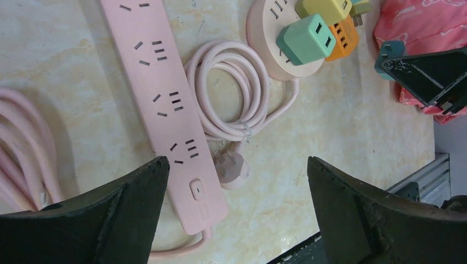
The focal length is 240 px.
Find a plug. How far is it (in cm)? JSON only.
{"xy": [305, 40], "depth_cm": 23.1}
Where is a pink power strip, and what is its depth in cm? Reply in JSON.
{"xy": [138, 21], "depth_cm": 18.1}
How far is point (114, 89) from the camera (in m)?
0.200
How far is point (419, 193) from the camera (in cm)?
53.7
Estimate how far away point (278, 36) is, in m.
0.256
